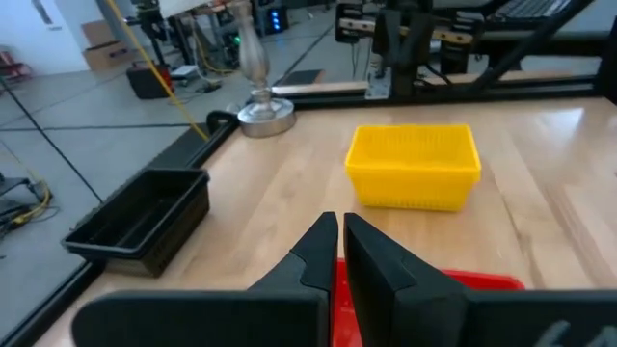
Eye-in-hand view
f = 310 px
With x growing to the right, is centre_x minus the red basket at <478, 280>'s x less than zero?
Yes

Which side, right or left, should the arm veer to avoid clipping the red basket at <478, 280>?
Left

